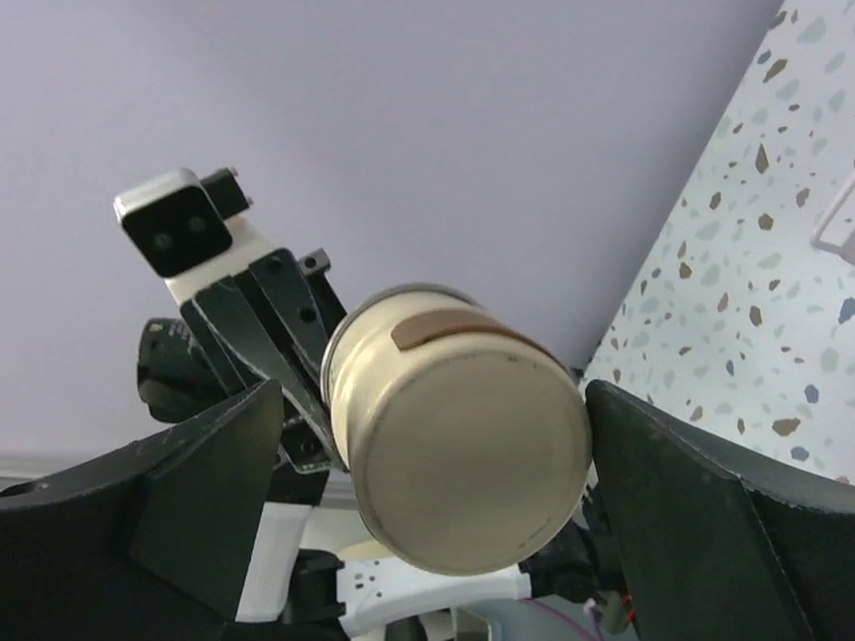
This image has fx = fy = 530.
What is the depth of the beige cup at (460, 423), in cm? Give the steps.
Real size ≈ 5.9 cm
Edges: (346, 463), (574, 384)
Apparent size = √((574 - 346)² + (463 - 384)²) = 241 px
Depth = focal length × real size / apparent size = 530 × 5.9 / 241 = 13.0 cm
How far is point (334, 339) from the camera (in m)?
0.192
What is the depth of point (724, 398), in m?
0.520
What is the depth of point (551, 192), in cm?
64.4
